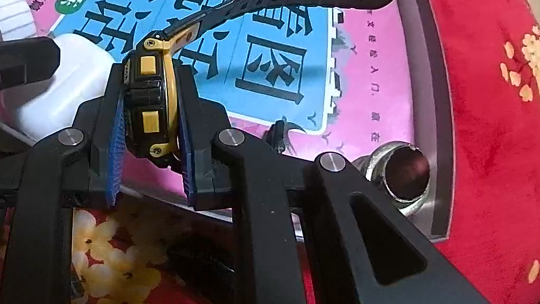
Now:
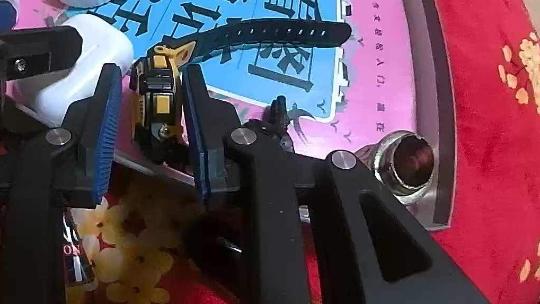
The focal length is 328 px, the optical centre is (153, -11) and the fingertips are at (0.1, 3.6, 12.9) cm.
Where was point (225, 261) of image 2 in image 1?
[212, 277]
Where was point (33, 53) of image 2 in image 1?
[7, 66]
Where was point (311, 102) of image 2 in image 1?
[302, 115]
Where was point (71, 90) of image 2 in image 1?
[57, 106]
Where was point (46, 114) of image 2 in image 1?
[26, 132]
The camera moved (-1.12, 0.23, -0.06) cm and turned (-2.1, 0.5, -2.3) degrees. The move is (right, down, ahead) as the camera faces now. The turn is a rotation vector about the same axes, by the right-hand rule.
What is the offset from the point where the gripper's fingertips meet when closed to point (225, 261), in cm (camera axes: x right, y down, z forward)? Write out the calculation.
Match in image 1: (212, 277)
Lens distortion: too large to triangulate
Estimated depth ≈ 10.3 cm
Right of the camera ≈ 3.1 cm
Down from the camera ≈ 11.8 cm
From the fingertips = (right, down, depth) − fingertips = (3.1, 11.8, 10.3) − (0.1, 3.6, 12.9) = (3.0, 8.2, -2.6) cm
Between the fingers? no
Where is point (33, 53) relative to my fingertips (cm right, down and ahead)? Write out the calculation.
Match in image 1: (7, 66)
Lens distortion: too large to triangulate
Estimated depth ≈ 11.4 cm
Right of the camera ≈ -4.5 cm
Down from the camera ≈ 2.4 cm
From the fingertips = (right, down, depth) − fingertips = (-4.5, 2.4, 11.4) − (0.1, 3.6, 12.9) = (-4.6, -1.2, -1.5) cm
Between the fingers? maybe
